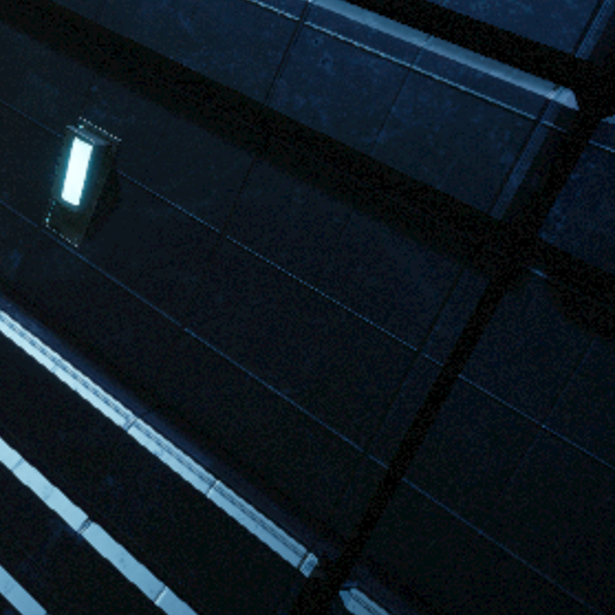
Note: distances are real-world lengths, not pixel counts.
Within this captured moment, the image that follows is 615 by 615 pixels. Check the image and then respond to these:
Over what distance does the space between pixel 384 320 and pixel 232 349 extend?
1.10m

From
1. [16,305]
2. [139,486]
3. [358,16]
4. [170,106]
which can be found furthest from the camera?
[16,305]

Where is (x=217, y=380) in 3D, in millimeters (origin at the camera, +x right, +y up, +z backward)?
(-650, -476, -4999)

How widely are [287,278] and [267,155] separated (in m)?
0.83

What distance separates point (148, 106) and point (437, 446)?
9.72ft

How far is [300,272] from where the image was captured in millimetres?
4634

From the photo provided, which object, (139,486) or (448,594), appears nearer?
(448,594)

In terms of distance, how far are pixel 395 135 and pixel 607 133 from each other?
1076mm

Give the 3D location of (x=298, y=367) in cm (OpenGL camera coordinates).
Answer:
(-8, -36, -475)

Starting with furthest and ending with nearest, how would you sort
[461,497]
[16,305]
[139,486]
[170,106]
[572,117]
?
[16,305] → [139,486] → [170,106] → [461,497] → [572,117]

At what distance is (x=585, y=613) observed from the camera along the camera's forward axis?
171 inches

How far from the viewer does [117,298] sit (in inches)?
205

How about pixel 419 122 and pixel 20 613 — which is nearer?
pixel 419 122

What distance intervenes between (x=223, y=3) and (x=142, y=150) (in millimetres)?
1244

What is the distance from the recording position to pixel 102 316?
5.29 meters

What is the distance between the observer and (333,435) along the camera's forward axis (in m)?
4.74

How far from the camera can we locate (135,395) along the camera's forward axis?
539 centimetres

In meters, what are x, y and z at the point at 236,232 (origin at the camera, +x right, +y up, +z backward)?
(-0.49, 0.53, -4.76)

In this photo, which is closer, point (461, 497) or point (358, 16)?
point (358, 16)

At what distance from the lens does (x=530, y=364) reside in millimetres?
4215

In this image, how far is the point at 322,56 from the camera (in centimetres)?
411

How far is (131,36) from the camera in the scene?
4576 mm

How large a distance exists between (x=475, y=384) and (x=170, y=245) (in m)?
2.21
